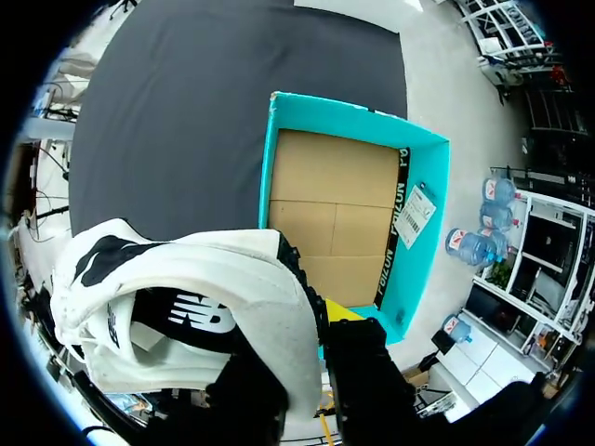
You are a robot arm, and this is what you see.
point (461, 296) range from camera ... 183cm
est. distance point (213, 223) to point (424, 282) ... 41cm
estimated depth of point (213, 223) ... 35cm
closest to lens, point (429, 230) or point (455, 249) ... point (429, 230)
point (288, 221) depth from viewpoint ... 38cm
lens-to-point (424, 282) distance ... 30cm
distance from camera to point (294, 181) ... 36cm
